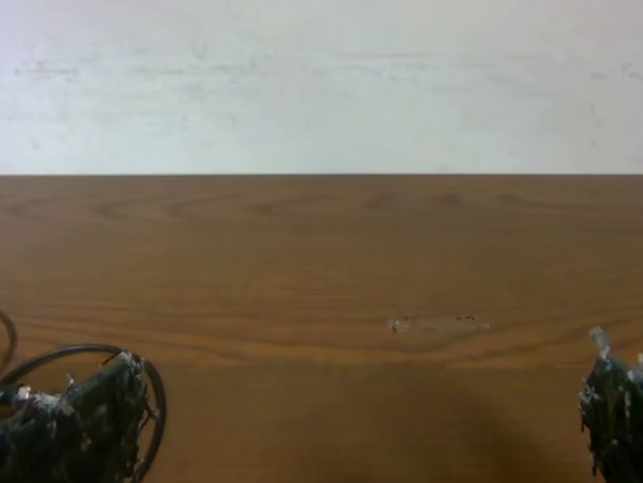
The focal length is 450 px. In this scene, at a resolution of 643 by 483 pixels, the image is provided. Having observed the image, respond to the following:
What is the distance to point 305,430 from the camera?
0.915 feet

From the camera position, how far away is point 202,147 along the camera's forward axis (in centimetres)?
62.0

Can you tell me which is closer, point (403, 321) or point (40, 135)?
point (403, 321)

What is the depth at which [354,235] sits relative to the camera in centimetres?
47.9

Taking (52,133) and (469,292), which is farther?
(52,133)

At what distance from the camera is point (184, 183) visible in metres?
0.615

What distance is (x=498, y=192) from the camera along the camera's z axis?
1.803ft

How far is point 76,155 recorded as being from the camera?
2.115 ft

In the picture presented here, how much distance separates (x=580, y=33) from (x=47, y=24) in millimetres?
642

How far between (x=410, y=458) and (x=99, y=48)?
0.580 metres

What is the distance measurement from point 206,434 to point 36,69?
0.542 metres

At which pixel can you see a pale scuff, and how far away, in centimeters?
(435, 325), 35.2 centimeters

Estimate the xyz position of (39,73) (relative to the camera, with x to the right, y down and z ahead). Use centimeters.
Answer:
(-36.0, -21.5, 59.1)

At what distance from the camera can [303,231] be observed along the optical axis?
1.609 ft

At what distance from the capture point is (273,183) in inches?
23.74

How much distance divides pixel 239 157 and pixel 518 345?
1.443 ft

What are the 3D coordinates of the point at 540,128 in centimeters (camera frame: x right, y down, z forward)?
(28.9, -14.9, 56.3)

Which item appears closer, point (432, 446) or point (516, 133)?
point (432, 446)
